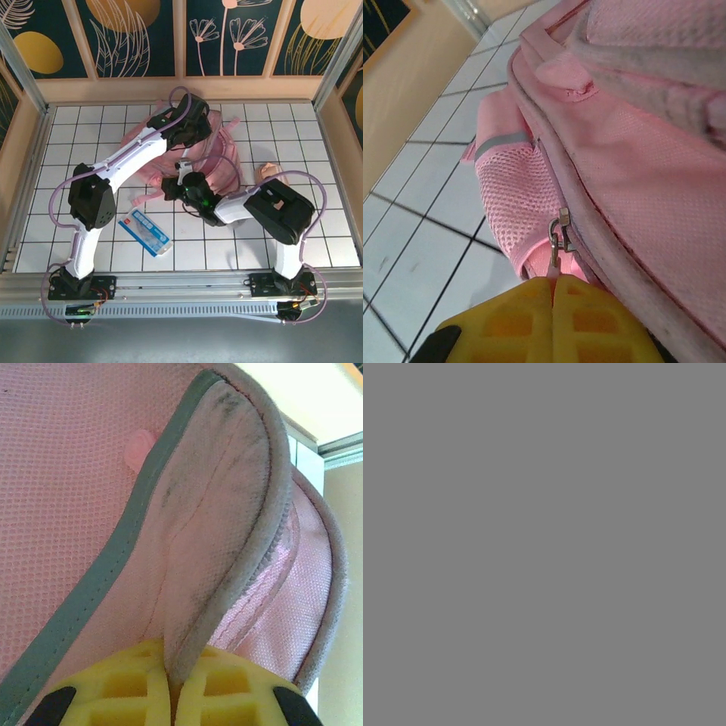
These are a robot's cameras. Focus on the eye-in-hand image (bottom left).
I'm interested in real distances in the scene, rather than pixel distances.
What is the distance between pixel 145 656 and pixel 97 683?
0.053ft

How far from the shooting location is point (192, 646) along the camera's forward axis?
71mm

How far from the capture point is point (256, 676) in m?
0.069

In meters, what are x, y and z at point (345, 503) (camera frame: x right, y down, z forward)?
(0.319, -0.081, 0.602)

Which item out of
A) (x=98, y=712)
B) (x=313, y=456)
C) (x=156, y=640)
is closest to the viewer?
(x=98, y=712)

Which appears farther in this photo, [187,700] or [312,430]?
[312,430]

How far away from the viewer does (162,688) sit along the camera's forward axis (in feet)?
0.209

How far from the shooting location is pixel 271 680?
2.71 inches

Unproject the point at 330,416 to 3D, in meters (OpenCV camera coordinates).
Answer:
(0.255, -0.220, 0.528)

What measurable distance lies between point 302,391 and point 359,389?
81 millimetres

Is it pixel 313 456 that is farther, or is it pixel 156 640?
pixel 313 456

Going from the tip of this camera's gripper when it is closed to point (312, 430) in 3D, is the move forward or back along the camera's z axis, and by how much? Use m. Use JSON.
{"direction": "forward", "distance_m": 0.478}

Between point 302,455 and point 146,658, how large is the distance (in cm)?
54.5

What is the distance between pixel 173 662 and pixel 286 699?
2.6cm

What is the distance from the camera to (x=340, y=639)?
1.841 feet

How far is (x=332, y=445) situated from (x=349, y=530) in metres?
0.172

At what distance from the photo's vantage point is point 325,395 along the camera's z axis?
0.477 m

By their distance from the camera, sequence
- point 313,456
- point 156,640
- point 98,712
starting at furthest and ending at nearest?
point 313,456, point 156,640, point 98,712

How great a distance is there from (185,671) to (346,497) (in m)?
0.633

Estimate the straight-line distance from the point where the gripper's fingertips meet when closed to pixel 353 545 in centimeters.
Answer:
58.4

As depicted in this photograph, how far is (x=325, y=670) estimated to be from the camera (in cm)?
57.0

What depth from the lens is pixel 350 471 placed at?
1.986ft

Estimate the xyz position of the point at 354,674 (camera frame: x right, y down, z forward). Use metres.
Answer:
(0.302, 0.226, 0.536)

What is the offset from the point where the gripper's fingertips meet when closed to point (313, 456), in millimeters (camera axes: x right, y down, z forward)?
(247, -196, 472)

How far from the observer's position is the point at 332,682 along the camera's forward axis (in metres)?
0.556
